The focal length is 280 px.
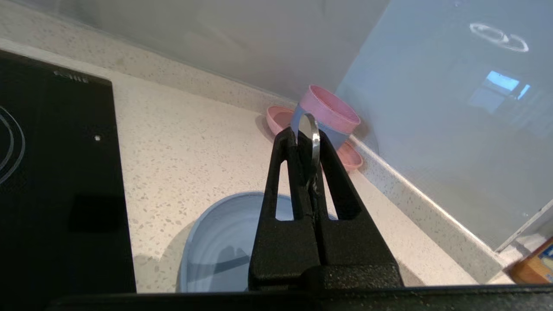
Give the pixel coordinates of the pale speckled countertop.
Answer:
[185, 147]

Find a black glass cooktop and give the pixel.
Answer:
[56,194]

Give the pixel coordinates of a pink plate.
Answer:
(280, 119)

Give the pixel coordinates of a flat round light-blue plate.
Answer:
(220,245)

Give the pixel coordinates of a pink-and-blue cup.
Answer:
(326, 114)

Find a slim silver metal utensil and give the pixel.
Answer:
[311,134]

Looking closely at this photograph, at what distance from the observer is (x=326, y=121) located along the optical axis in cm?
51.4
